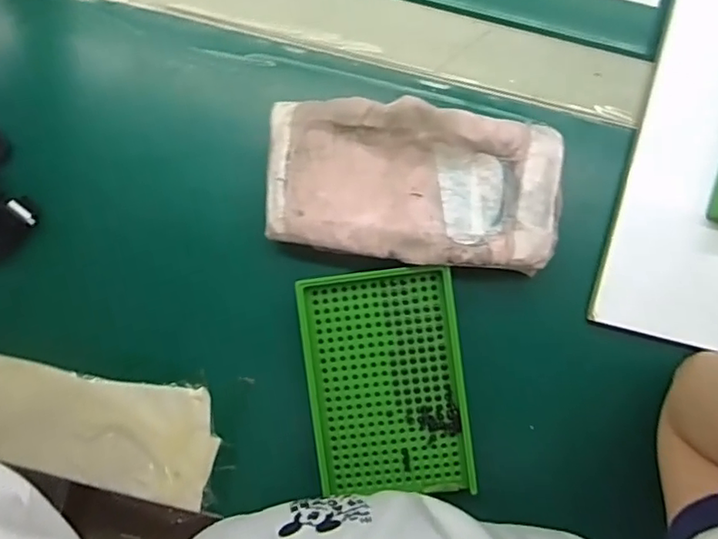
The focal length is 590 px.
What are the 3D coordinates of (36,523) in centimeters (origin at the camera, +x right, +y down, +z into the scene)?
(-13.0, 10.2, 23.9)

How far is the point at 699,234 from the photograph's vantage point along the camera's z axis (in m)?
0.352

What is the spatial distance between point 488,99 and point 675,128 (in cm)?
11.1

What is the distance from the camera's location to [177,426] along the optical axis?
1.220 feet

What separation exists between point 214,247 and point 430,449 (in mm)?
182

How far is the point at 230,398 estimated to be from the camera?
0.372m

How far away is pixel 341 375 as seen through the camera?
35.8cm

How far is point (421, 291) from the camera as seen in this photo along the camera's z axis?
356 millimetres

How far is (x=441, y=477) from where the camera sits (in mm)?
357

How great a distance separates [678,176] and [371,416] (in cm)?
23.2

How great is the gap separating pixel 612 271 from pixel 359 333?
0.513ft

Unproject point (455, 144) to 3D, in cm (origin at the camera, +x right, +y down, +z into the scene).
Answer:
(5.5, -7.1, 33.5)

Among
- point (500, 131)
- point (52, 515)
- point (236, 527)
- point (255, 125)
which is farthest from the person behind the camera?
point (255, 125)

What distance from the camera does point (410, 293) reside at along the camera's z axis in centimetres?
35.6

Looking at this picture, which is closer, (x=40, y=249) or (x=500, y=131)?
(x=500, y=131)

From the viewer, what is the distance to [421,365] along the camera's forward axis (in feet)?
1.169

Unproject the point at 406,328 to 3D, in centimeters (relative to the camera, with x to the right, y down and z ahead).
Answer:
(2.8, 3.5, 35.6)

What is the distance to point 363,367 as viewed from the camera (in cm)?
35.9

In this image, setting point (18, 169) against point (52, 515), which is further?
point (18, 169)

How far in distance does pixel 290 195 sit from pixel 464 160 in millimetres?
103

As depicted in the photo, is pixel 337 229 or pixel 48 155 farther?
pixel 48 155

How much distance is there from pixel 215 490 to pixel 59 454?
10.0cm

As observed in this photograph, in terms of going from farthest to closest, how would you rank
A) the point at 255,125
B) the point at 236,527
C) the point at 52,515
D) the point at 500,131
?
the point at 255,125 > the point at 500,131 > the point at 236,527 > the point at 52,515
